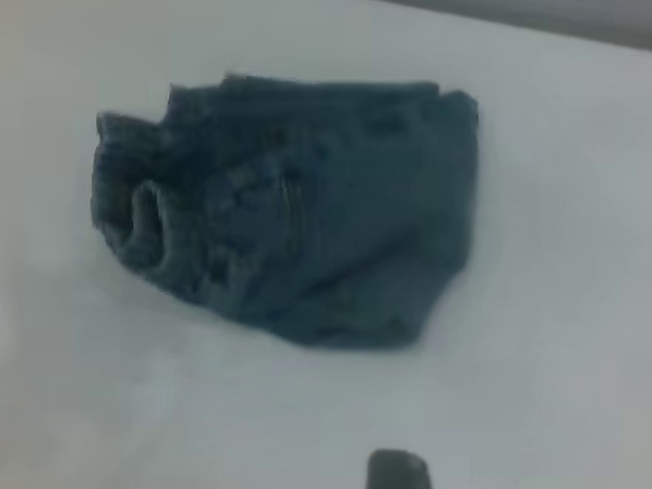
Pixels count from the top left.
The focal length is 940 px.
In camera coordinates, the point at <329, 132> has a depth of 72.3 centimeters.
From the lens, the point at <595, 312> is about 64.2 centimeters away.
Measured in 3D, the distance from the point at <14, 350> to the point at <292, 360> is 21.3 centimeters.
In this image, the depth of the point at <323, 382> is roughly 65.0 centimeters.
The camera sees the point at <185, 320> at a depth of 69.2 centimeters.
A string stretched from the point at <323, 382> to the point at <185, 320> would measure 11.7 centimeters.
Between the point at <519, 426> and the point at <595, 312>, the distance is 9.6 centimeters.
